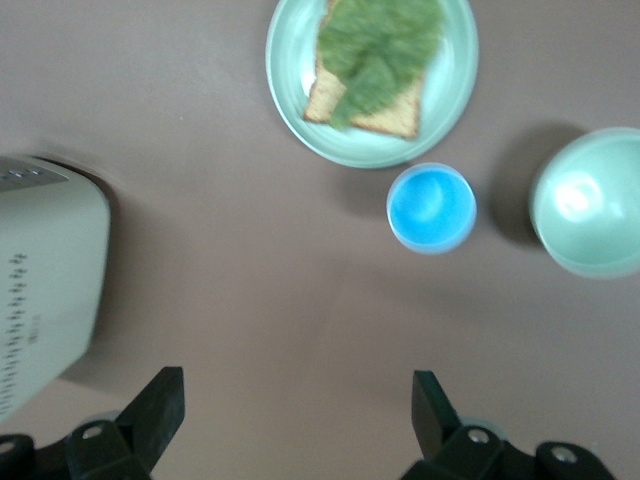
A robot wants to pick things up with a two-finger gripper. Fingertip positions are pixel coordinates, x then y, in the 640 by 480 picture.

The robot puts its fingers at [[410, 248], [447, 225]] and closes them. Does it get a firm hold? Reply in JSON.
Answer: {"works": false, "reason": "finger_hits_object"}

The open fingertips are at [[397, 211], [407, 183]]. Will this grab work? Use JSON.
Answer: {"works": false, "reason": "too_narrow"}

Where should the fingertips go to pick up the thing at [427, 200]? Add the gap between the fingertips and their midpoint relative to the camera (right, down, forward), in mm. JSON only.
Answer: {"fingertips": [[391, 235], [414, 157]], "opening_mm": 87, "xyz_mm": [86, -50, 418]}

